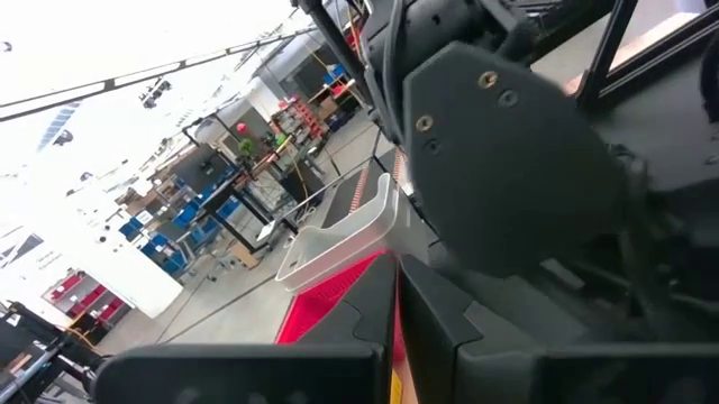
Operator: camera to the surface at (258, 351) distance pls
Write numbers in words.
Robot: thirty-four millimetres
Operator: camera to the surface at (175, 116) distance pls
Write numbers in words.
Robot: four thousand six hundred thirty-nine millimetres
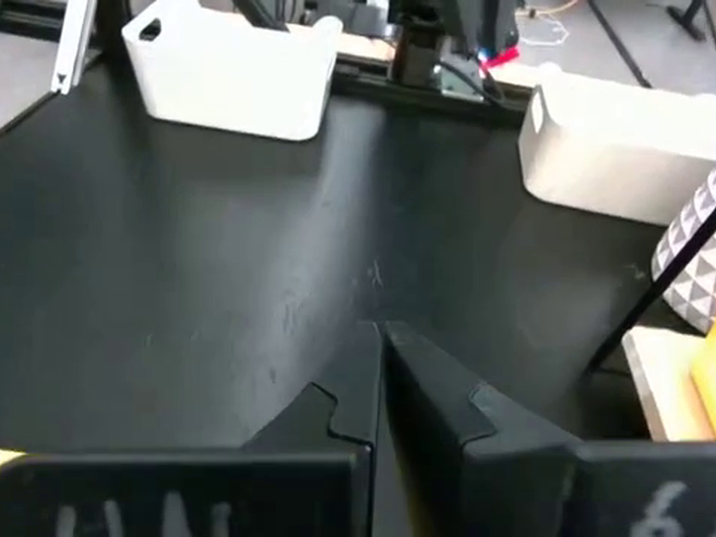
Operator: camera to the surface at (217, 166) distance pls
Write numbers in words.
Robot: four hundred forty-two millimetres
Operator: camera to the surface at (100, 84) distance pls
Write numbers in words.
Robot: five hundred nineteen millimetres
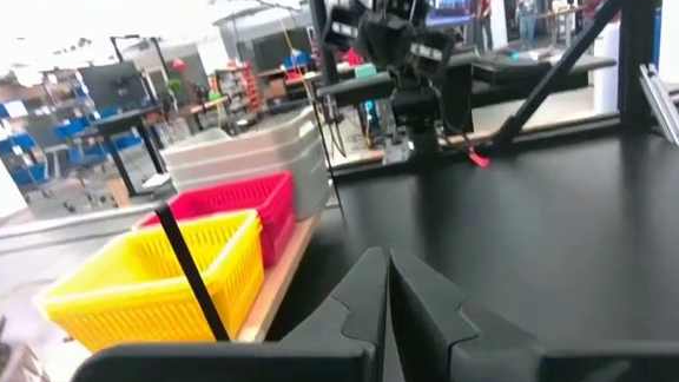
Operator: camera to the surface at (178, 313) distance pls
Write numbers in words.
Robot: three hundred fourteen millimetres
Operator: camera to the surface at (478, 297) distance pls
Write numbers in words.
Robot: three hundred forty-three millimetres
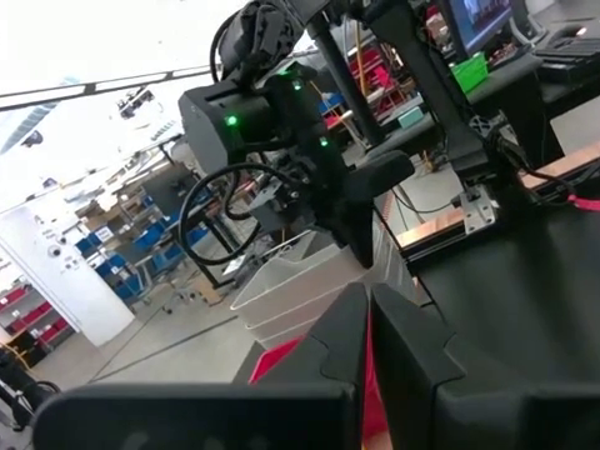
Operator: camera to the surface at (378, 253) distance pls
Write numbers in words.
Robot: four hundred seventy-five millimetres
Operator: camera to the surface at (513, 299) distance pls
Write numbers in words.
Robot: four hundred ninety-two millimetres
